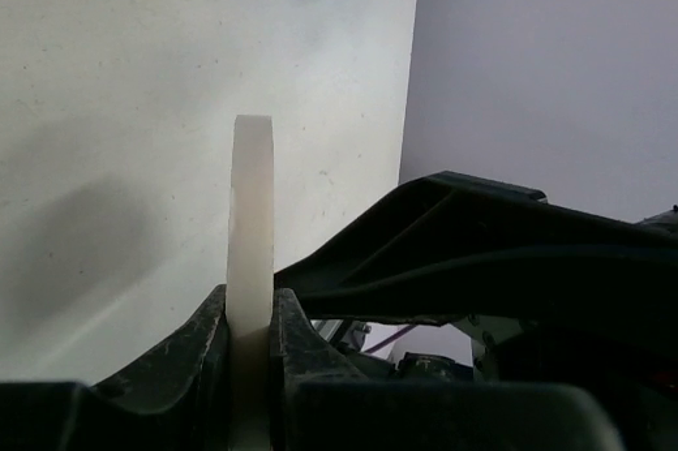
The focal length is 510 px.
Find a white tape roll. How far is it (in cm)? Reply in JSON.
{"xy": [250, 210], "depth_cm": 12.7}
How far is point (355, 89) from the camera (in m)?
0.43
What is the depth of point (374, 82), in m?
0.47
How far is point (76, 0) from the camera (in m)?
0.17
